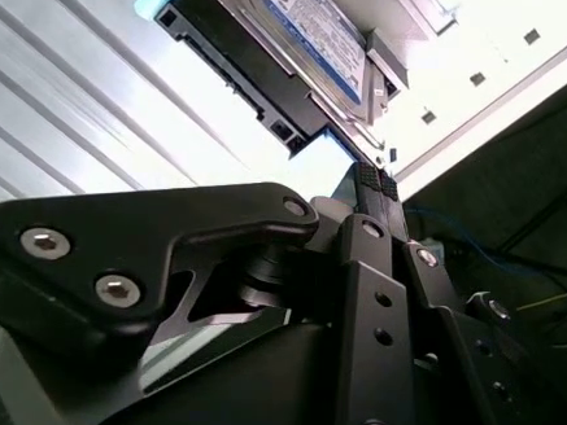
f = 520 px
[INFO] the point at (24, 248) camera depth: 7.5 centimetres
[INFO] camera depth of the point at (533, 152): 116.8 centimetres
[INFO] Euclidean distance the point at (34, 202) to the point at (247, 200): 4.1 centimetres
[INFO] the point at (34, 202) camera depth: 8.3 centimetres
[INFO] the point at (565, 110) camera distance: 110.9 centimetres
